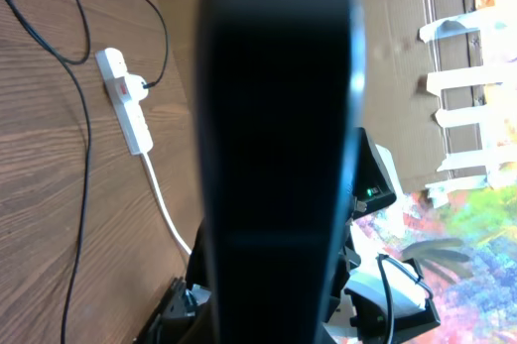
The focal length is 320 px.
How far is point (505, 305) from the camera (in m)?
1.124
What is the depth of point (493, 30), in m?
0.876
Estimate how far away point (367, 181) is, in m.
0.241
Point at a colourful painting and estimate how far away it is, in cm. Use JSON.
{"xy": [496, 244], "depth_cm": 105.8}
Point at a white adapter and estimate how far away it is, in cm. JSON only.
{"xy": [123, 82], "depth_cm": 59.1}
